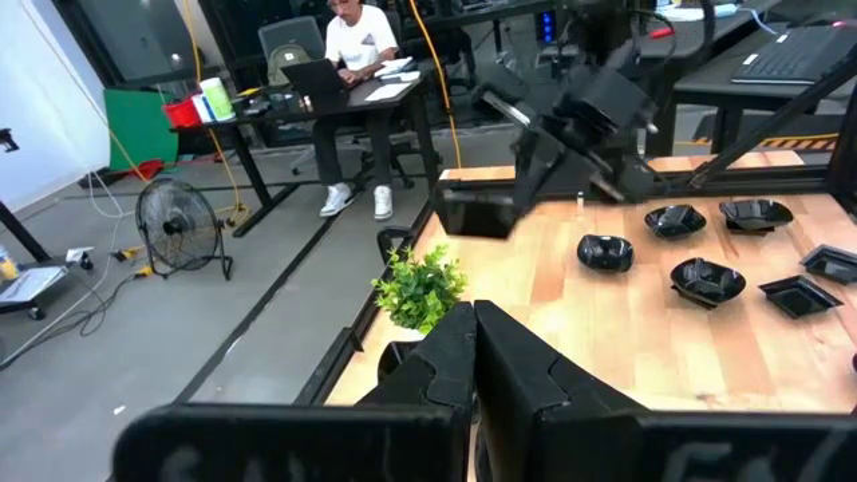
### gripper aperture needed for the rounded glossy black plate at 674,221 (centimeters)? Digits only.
5.3

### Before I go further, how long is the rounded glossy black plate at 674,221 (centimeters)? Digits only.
7.8

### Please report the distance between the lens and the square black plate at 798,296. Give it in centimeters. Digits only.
55.8

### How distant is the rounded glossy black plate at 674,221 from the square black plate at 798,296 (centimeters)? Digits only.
19.7

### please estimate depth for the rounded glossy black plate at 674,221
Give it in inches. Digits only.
27.7

